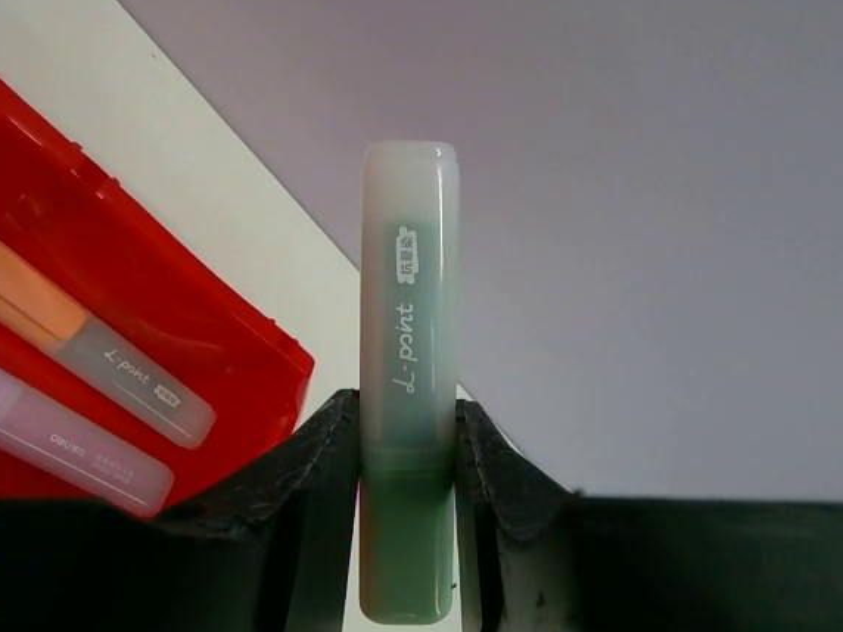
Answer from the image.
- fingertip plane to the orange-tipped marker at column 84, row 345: 6.0cm
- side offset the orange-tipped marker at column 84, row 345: left by 13.0cm
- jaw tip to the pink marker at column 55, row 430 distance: 14.8cm
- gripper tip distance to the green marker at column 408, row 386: 2.1cm
